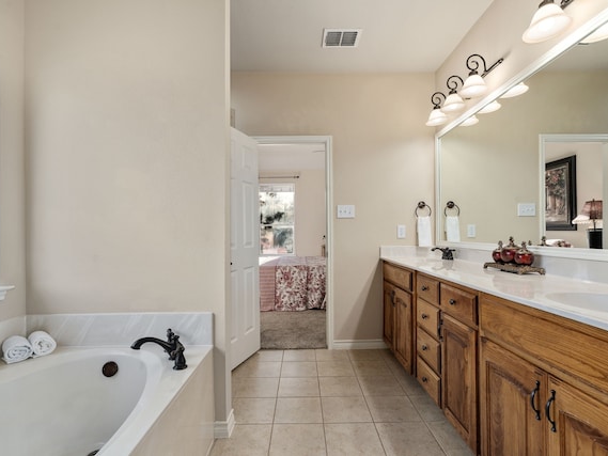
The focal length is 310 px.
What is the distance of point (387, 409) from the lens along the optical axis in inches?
75.0

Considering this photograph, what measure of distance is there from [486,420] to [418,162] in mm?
2182

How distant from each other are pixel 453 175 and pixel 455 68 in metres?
0.88

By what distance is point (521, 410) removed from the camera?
108cm

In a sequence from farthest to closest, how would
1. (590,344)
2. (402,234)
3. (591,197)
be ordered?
(402,234) → (591,197) → (590,344)

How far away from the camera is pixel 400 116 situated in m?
2.90

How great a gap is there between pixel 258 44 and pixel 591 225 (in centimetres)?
248

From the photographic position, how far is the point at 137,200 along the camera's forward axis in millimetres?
1656

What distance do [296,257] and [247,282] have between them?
2.61 metres

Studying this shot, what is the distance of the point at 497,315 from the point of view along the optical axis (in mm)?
1227

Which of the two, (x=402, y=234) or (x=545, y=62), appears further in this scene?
(x=402, y=234)

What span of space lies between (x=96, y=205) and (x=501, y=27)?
105 inches

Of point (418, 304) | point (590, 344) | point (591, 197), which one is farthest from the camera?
point (418, 304)

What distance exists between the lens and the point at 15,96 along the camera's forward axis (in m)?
1.56

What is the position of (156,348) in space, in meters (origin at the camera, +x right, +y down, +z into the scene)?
(-0.74, 0.60, 1.55)

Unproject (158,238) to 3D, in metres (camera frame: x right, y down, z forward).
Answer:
(-0.78, 0.06, 1.66)

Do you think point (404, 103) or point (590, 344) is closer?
point (590, 344)

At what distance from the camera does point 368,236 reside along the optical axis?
2.90m

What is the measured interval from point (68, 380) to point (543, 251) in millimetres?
2470

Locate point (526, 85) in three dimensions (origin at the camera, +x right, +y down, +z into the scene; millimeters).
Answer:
(1294, -827, 1776)

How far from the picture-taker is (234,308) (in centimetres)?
249

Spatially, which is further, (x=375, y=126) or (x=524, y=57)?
(x=375, y=126)

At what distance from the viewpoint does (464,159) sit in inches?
98.6
